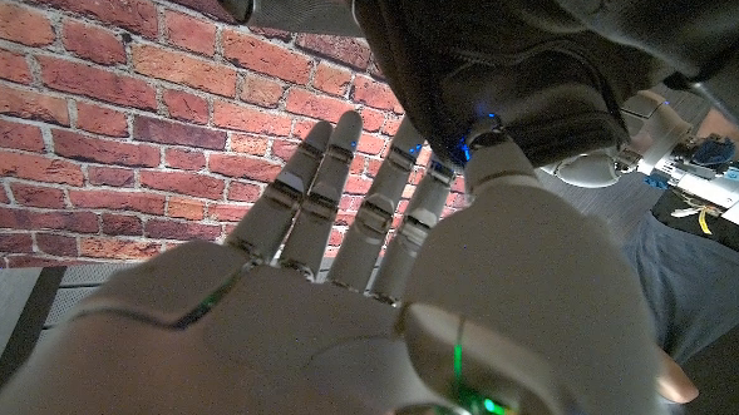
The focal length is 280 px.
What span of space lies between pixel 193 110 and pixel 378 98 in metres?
0.45

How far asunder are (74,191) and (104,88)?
0.26 m

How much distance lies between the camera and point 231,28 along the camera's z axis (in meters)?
0.57

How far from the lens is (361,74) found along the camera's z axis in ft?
2.34

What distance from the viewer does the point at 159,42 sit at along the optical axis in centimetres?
54.8

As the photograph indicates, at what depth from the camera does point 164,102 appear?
1.982 ft

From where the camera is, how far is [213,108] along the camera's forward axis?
642mm

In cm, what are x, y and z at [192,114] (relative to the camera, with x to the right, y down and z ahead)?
(-40.4, -19.4, 63.5)

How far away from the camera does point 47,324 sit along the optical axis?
112.1 centimetres

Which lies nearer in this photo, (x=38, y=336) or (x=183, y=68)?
(x=183, y=68)

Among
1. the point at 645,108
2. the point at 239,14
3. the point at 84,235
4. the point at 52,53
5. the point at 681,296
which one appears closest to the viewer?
the point at 239,14

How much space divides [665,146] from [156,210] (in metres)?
0.99

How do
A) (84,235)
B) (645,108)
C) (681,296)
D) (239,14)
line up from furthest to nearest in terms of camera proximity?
(681,296) → (84,235) → (645,108) → (239,14)

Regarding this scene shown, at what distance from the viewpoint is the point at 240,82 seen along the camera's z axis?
63.0 cm

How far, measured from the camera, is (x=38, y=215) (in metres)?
0.65

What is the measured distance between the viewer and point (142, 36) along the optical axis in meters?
0.54

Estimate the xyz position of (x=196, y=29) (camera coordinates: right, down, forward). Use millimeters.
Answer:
(-342, -324, 557)

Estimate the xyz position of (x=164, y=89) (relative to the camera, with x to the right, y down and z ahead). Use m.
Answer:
(-0.434, -0.230, 0.592)

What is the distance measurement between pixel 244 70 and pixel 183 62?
0.374ft

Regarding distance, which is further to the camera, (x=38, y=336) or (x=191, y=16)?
(x=38, y=336)

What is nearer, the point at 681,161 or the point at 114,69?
the point at 681,161

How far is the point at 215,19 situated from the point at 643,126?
0.72 meters

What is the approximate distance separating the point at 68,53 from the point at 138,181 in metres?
0.26
